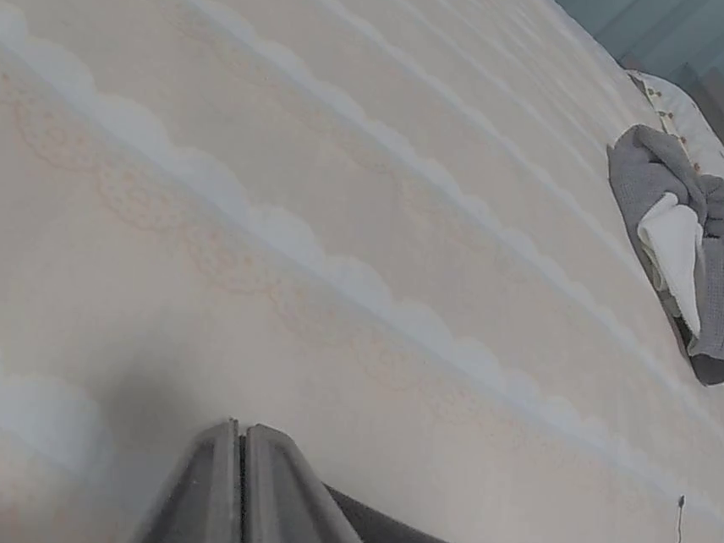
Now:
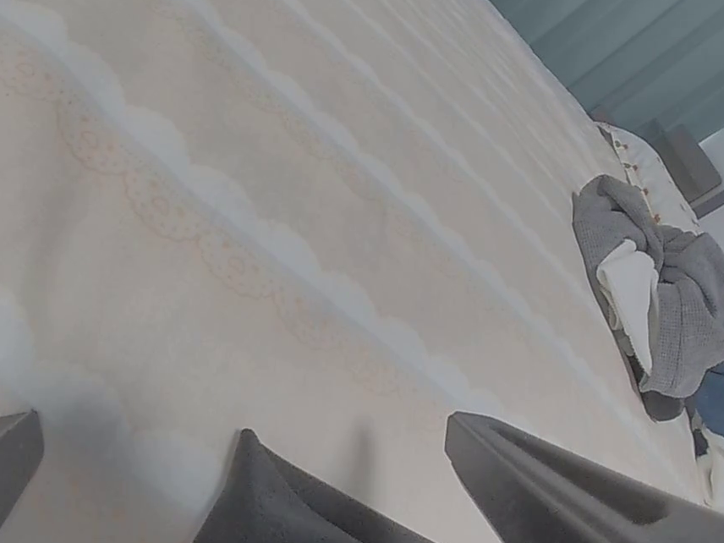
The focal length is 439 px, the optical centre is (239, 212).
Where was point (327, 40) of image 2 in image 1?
[325, 3]
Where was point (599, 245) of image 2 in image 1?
[639, 201]
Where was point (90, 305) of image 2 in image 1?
[57, 316]
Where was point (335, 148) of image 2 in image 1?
[337, 118]
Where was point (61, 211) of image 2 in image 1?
[24, 217]
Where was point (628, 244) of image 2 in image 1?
[669, 198]
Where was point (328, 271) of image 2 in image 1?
[333, 256]
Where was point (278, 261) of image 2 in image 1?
[273, 249]
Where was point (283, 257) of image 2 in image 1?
[279, 244]
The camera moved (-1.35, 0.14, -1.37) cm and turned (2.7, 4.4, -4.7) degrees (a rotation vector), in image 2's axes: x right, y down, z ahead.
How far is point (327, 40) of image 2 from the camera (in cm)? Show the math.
Same point in image 1: (325, 3)
Lens distortion: too large to triangulate
Depth ≈ 24.4 cm
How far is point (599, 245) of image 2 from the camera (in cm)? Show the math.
Same point in image 1: (639, 201)
Lens distortion: too large to triangulate
Depth ≈ 33.2 cm
